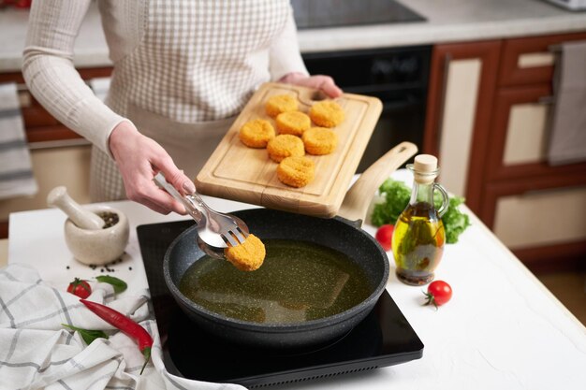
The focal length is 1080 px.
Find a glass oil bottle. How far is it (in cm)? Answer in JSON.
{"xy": [420, 226], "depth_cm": 140.5}
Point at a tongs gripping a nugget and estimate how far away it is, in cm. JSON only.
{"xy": [209, 219], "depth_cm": 136.2}
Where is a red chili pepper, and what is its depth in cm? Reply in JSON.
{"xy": [124, 326], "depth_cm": 133.3}
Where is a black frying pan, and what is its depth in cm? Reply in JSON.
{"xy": [305, 232], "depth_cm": 145.9}
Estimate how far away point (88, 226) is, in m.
1.471
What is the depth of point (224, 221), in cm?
136.5
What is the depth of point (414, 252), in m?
1.423
